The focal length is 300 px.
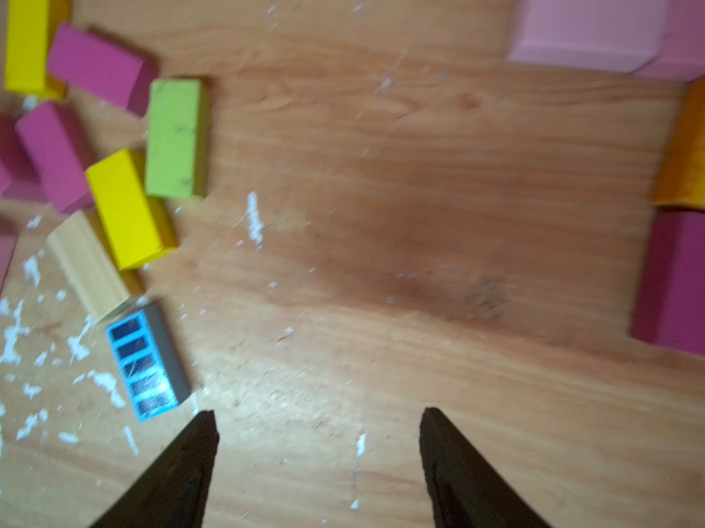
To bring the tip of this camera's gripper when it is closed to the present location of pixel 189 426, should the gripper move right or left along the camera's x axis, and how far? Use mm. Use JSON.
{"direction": "left", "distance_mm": 37}

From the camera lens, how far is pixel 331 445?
0.583 ft

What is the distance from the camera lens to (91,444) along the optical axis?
183 mm

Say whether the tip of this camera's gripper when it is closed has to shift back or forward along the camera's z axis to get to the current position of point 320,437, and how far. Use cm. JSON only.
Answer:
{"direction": "forward", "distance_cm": 8.2}

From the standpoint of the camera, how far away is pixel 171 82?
0.16 m

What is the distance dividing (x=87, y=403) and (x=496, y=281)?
26.8 cm

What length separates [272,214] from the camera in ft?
0.57

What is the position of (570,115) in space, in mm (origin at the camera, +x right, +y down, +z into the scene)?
(114, -73, 169)

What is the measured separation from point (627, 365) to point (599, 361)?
0.52 inches

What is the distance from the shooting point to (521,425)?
0.573ft

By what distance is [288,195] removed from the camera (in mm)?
175

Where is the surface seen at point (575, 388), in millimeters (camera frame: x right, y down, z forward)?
(118, 62, 173)

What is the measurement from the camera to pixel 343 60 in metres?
0.17

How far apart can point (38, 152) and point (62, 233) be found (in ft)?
0.17

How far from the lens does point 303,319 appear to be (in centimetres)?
17.6

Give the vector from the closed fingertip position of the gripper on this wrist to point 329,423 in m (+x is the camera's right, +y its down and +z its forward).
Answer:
(-0.005, 0.040, 0.082)

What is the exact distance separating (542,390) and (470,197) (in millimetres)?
105

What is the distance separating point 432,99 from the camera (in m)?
0.17

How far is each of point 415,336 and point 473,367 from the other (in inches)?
1.36

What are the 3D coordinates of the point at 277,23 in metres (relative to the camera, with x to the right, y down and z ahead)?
(-0.045, -0.135, 0.172)

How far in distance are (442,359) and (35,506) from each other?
0.29 metres

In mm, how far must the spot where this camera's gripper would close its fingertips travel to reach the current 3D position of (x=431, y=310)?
98
